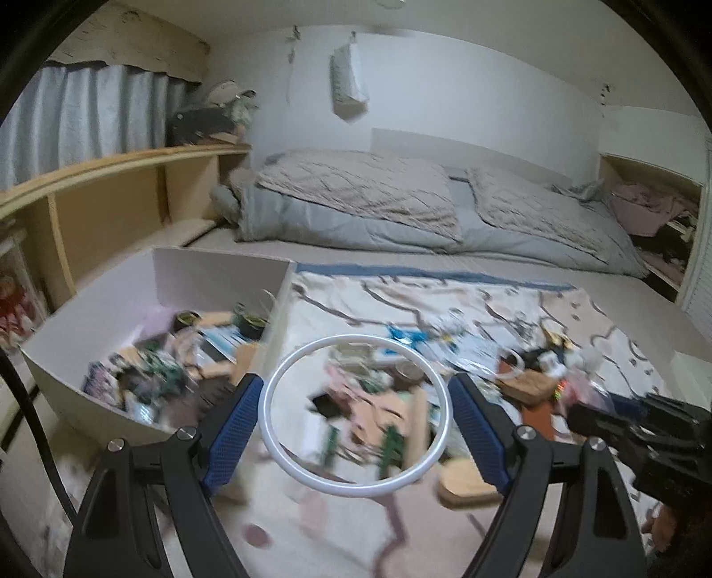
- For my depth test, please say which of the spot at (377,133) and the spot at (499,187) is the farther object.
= spot at (377,133)
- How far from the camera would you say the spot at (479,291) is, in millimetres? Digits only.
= 542
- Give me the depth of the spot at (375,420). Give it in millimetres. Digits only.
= 271
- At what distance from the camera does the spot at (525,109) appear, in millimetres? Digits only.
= 897
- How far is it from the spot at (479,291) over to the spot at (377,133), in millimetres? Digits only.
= 893
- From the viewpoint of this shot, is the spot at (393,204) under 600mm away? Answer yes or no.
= no
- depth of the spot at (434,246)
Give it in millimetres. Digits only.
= 823
